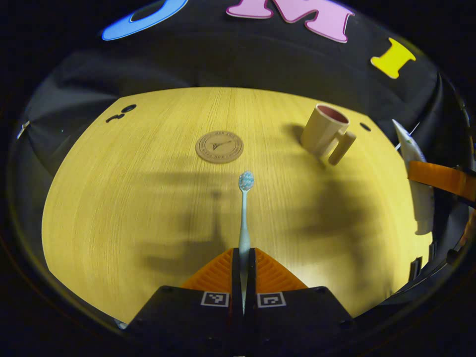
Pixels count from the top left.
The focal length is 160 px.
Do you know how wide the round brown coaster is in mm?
91 millimeters.
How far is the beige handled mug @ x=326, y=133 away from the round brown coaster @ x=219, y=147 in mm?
202 millimeters.
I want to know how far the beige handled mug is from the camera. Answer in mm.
254 millimeters.
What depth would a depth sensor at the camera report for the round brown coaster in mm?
286 millimeters.
